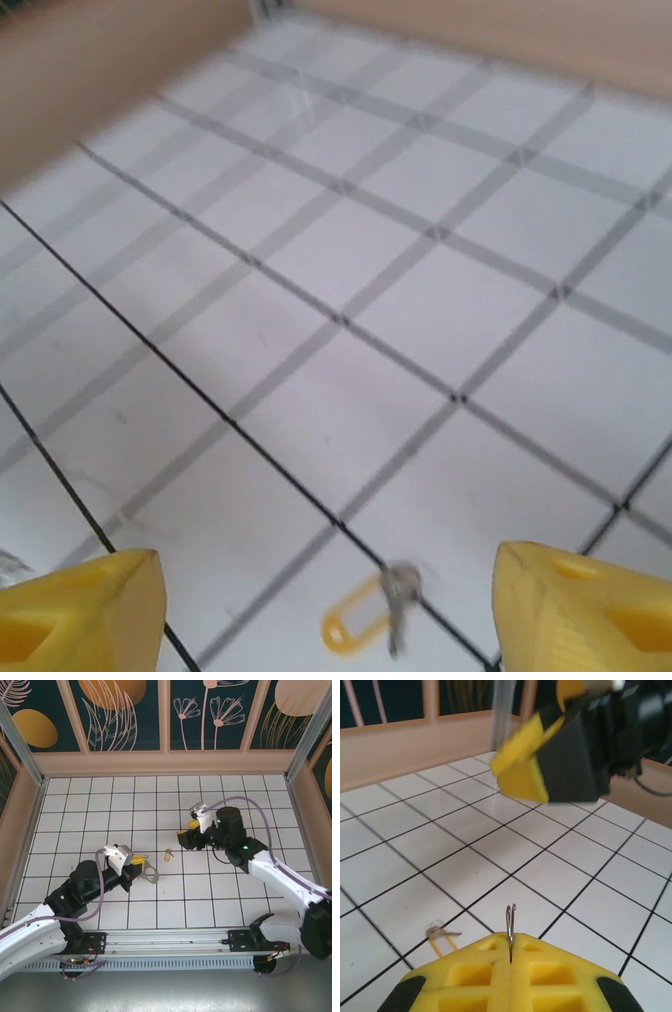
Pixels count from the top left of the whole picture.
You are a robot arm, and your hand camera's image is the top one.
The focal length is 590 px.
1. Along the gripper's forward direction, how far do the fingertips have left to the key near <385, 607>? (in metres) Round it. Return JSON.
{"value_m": 0.13}
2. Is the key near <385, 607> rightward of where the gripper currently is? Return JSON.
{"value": true}
